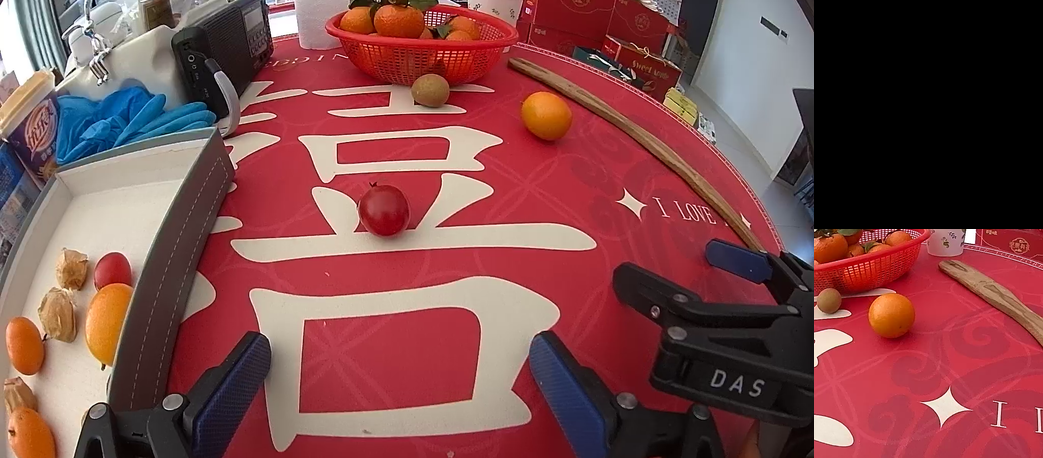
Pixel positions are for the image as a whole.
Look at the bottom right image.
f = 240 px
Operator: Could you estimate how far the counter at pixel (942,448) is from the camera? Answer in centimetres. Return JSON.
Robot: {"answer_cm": 11.5}
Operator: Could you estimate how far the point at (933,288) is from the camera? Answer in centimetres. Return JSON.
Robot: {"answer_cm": 24.8}
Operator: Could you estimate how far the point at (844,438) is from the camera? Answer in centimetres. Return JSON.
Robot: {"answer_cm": 12.2}
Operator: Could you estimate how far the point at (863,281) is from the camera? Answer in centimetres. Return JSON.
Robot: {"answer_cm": 23.0}
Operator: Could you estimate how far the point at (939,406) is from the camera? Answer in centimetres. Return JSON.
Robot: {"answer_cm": 13.5}
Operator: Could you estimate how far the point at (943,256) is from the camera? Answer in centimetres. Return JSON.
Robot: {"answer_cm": 32.4}
